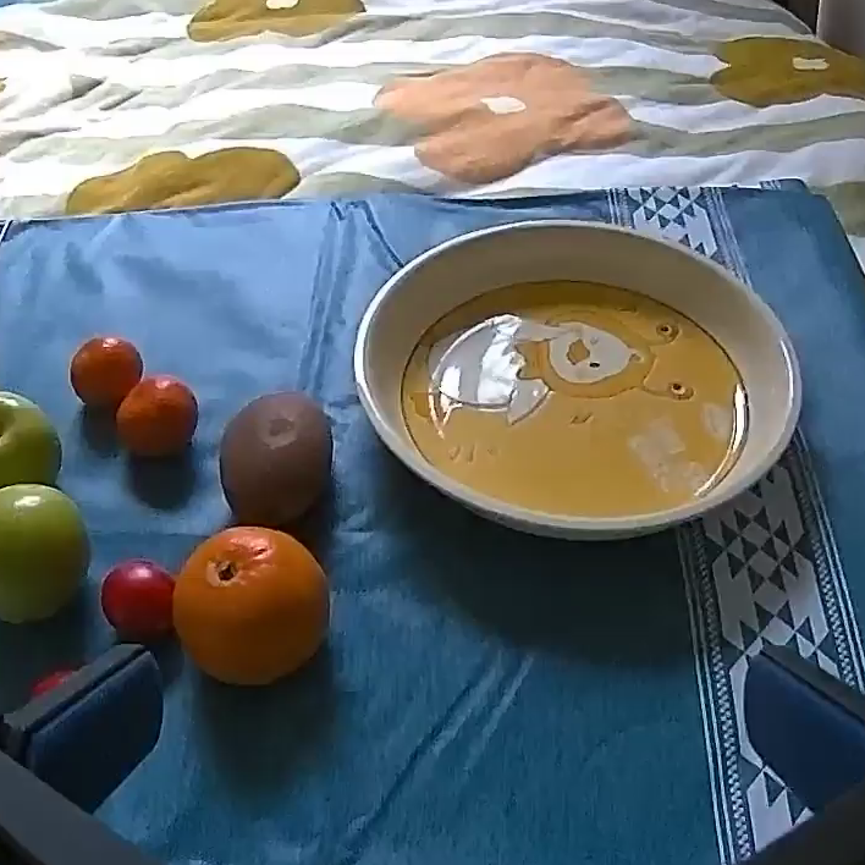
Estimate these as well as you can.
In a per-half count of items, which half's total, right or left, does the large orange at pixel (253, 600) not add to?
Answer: right
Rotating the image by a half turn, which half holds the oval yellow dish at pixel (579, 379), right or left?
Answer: left
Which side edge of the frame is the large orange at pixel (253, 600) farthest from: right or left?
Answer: right
